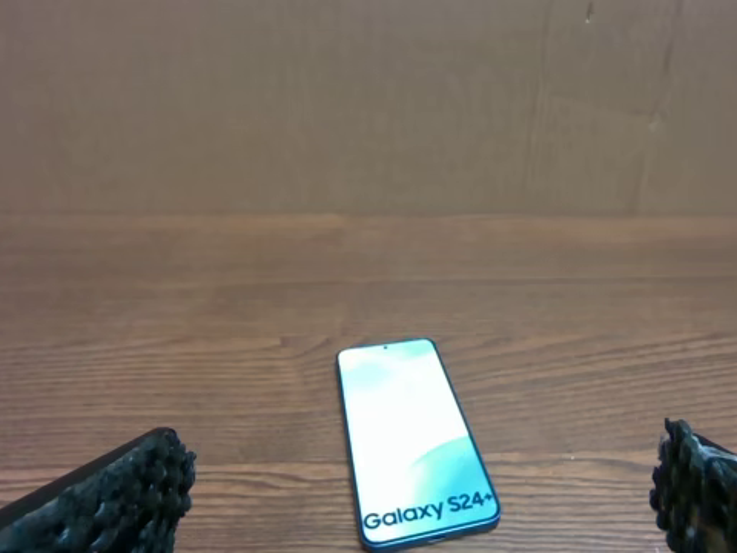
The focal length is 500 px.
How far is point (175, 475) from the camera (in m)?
0.093
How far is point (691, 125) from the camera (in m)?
0.595
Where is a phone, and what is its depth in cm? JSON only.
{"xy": [421, 483], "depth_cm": 27.7}
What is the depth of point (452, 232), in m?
0.582
